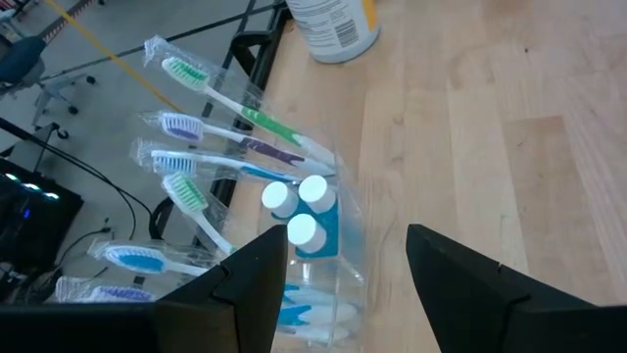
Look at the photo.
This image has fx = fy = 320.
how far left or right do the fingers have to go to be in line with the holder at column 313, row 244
left 1.2 cm
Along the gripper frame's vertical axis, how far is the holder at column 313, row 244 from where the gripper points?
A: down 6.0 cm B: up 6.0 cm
A
